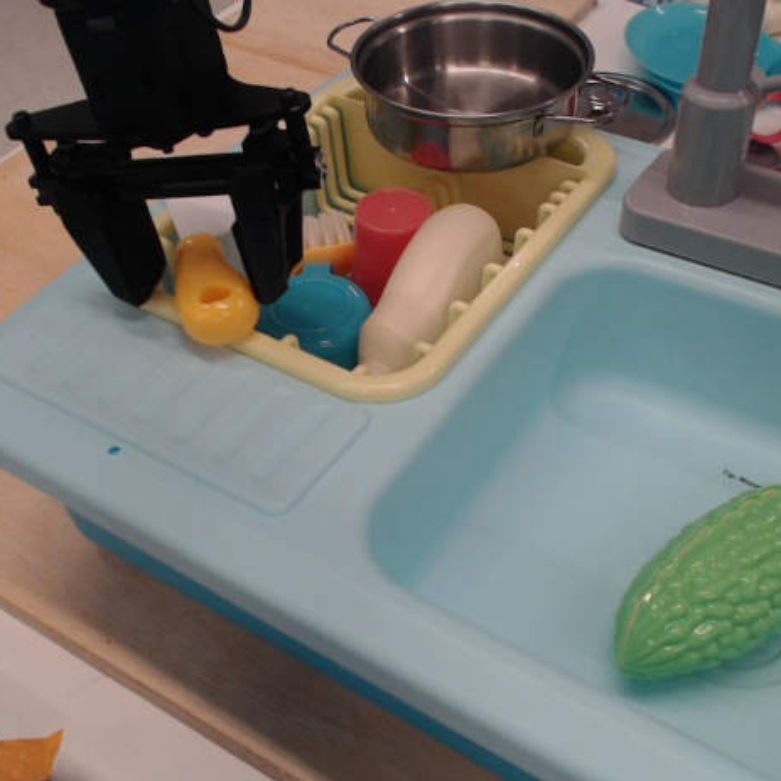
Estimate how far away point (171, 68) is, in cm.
30.2
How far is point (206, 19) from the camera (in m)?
0.32
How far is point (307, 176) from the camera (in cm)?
31.9
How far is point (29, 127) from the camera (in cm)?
32.7
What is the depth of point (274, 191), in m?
0.32
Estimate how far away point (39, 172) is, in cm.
34.3
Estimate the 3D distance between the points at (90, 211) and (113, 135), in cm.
3.0
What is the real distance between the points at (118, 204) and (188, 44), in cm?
6.3
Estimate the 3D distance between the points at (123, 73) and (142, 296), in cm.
8.6
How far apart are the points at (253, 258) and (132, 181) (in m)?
0.05
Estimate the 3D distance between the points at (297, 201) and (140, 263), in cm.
6.3
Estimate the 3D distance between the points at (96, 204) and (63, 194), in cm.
1.1
